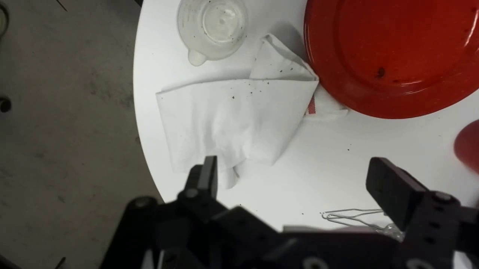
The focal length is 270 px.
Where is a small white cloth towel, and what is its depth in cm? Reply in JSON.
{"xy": [232, 118], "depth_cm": 44.5}
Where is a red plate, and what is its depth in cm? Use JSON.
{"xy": [393, 48], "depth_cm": 36.6}
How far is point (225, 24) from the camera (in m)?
0.394
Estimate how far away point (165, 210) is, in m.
0.110
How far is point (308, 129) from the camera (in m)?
0.443
